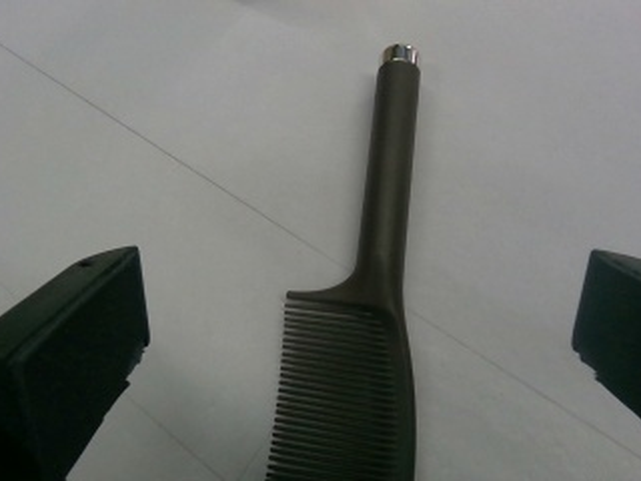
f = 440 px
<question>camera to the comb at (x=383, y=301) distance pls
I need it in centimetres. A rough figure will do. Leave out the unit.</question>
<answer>17</answer>
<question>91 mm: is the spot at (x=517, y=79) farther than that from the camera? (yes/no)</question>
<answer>yes</answer>
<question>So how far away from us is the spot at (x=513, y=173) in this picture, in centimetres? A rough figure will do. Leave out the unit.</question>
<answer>19</answer>
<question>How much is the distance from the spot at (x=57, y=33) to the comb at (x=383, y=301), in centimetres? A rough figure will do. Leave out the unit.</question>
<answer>23</answer>
